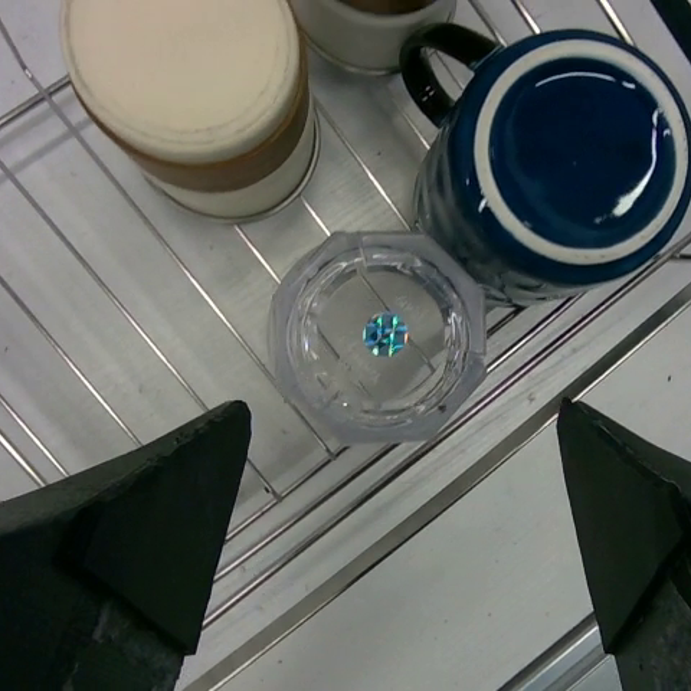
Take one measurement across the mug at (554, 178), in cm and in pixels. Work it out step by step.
True size: about 8.1 cm
Opposite edges: (541, 33), (566, 295)
Size in the image = sqrt((566 - 541)^2 + (295 - 33)^2) = 263 px
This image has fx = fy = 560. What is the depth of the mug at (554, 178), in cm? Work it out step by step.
Distance from the camera = focal length * true size / size in the image = 560 * 8.1 / 263 = 17.2 cm
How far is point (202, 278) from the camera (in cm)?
26.0
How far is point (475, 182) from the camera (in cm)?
17.0
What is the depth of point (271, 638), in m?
0.271
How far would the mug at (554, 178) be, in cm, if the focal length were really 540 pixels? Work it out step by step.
Distance from the camera = focal length * true size / size in the image = 540 * 8.1 / 263 = 16.6 cm
